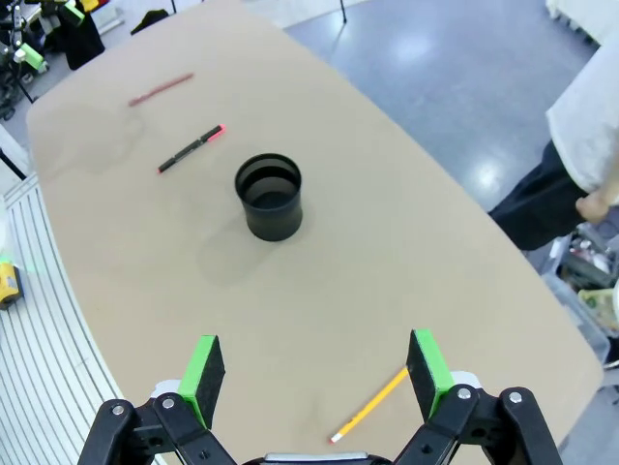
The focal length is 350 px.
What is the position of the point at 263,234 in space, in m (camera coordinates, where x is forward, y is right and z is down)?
(0.480, -0.063, -0.009)

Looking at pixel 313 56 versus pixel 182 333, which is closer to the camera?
pixel 182 333

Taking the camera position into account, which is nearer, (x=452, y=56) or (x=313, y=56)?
(x=313, y=56)

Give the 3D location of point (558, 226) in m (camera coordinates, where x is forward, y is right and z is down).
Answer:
(0.831, 0.713, -0.044)

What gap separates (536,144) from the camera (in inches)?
69.52

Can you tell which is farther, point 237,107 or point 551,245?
point 551,245

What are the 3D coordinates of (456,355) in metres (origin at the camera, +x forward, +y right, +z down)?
(0.438, 0.201, 0.156)

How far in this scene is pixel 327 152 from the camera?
556 mm

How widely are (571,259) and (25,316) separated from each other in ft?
6.260

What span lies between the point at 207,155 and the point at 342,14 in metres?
2.256

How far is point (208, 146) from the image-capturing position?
0.559 m

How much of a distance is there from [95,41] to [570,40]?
12.982ft

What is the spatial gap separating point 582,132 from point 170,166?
34.44 inches

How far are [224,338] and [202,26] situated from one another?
69.7 centimetres

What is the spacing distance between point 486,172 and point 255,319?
1.635 m

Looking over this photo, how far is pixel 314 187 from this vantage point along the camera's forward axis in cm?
53.1

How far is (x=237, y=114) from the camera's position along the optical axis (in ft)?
1.920

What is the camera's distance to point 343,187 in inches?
20.94

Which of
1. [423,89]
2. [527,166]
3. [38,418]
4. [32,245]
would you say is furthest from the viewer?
[423,89]

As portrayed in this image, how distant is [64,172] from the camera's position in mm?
542

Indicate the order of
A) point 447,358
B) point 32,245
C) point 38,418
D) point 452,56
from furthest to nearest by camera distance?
point 452,56 > point 32,245 > point 38,418 > point 447,358

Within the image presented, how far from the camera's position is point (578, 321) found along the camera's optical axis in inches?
49.37

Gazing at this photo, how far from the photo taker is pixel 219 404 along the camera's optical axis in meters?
0.412
